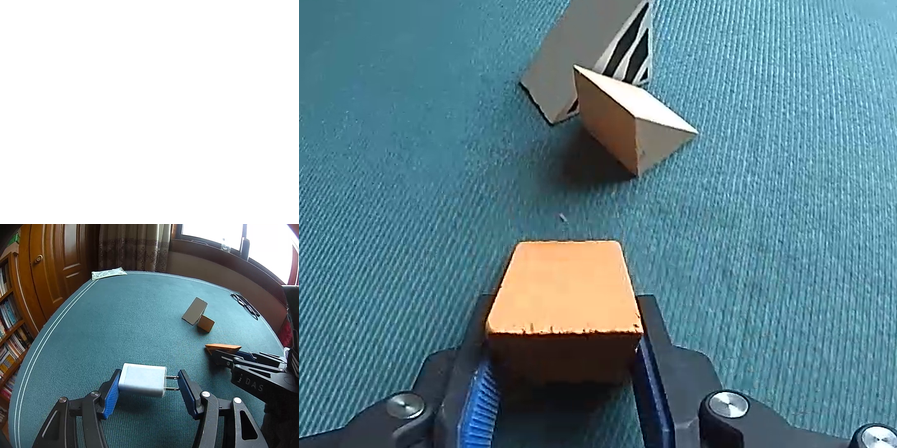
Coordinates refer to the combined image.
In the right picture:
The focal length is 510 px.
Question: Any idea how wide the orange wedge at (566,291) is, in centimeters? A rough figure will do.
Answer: 3

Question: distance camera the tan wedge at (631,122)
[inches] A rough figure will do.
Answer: 6

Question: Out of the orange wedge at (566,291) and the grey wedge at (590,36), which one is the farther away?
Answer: grey wedge

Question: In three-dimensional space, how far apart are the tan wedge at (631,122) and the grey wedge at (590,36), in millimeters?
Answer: 42

